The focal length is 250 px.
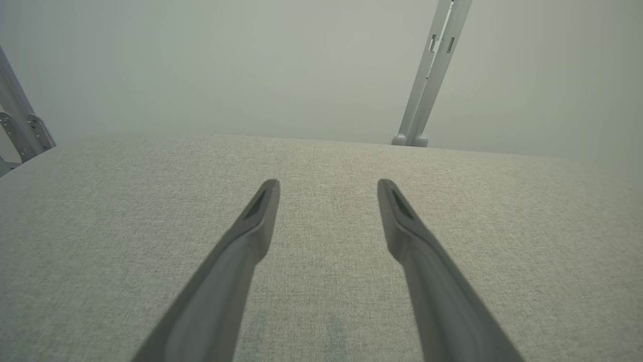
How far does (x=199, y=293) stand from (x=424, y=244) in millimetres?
63

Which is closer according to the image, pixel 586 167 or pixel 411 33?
pixel 586 167

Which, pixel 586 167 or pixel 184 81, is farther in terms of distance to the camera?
pixel 184 81

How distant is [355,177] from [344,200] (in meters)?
0.046

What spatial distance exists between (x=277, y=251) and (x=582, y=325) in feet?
0.760

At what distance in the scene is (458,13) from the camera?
1.744ft

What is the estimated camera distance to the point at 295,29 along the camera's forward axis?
52.9cm

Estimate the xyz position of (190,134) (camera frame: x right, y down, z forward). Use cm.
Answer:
(-19.4, -5.7, 35.7)

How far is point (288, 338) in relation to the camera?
0.475 ft

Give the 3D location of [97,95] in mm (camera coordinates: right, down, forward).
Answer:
(-547, -189, 569)

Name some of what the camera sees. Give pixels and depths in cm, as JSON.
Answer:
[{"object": "grey metal post", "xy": [432, 75], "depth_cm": 61.3}]

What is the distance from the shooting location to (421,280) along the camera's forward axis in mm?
66

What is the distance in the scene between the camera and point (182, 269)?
0.568 feet

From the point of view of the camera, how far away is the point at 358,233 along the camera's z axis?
21.4cm

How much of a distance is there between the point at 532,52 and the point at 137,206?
0.853m

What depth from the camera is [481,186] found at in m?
0.294

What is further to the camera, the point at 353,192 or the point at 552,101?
the point at 552,101

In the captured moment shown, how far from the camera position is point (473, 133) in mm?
723
